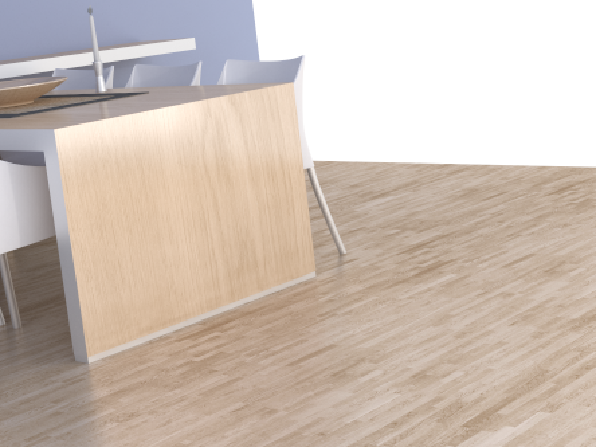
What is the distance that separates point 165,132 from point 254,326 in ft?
2.25

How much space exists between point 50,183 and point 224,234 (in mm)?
669

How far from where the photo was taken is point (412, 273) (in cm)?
427

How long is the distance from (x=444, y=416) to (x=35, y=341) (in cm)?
168

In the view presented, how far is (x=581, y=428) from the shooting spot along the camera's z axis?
2697 millimetres

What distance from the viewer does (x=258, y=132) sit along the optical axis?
4.17 m

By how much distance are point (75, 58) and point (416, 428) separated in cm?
355

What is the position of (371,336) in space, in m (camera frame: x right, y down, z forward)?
(0.22, 0.34, 3.60)

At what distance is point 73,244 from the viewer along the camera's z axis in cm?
366

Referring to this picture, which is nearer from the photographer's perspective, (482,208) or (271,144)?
(271,144)

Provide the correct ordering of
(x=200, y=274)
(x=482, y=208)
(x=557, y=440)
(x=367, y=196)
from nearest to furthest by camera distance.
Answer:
(x=557, y=440)
(x=200, y=274)
(x=482, y=208)
(x=367, y=196)

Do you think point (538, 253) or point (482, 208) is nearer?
point (538, 253)

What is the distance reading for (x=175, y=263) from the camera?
3942 millimetres

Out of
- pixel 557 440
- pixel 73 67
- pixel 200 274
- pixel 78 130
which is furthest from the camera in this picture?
pixel 73 67

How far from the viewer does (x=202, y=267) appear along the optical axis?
13.2 ft

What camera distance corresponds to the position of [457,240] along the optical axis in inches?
184

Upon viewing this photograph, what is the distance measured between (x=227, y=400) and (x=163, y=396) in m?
0.21

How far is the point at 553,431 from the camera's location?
8.88 feet

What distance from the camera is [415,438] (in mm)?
2789

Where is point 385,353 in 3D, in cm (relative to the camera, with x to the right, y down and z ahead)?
(25, 37, 342)

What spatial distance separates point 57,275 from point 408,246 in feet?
4.73

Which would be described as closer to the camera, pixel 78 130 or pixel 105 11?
pixel 78 130

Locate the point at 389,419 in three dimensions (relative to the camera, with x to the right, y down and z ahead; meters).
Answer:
(0.23, 0.47, 2.93)
